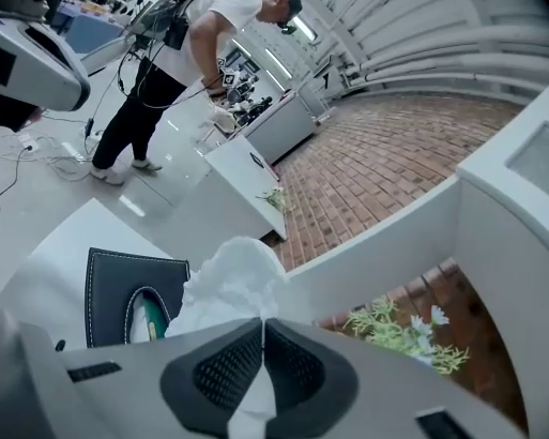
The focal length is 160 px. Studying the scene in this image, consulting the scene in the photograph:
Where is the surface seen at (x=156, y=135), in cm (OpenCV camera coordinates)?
(-135.4, -103.2, 154.9)

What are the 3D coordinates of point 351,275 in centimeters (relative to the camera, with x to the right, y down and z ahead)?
(15.4, 10.8, 29.4)

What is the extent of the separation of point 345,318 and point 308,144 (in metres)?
1.994

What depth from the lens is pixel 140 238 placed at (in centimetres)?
23.2

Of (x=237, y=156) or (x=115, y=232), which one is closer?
(x=115, y=232)

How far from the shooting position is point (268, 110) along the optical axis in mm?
1801

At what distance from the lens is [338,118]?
6.388 feet

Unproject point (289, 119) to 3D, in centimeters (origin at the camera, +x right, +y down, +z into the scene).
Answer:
(19.4, -123.6, 186.6)

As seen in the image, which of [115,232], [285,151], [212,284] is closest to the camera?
[212,284]

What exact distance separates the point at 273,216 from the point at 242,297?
0.833 metres

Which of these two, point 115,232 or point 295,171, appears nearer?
point 115,232

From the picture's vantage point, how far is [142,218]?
963 millimetres

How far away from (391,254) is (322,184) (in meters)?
0.859

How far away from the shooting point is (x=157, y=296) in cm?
13.1

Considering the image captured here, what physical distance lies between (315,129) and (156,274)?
2.279 metres

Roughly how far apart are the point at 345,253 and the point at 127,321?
0.991 feet

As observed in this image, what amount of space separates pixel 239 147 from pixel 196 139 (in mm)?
1480

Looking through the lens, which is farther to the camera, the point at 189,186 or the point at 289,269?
the point at 189,186

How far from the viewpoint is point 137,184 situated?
1.057 metres

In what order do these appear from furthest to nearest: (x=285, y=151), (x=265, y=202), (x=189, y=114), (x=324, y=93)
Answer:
(x=324, y=93) > (x=189, y=114) > (x=285, y=151) > (x=265, y=202)

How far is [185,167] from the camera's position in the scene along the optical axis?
1.689 metres

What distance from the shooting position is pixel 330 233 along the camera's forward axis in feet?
2.358

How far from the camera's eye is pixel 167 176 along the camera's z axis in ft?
4.551
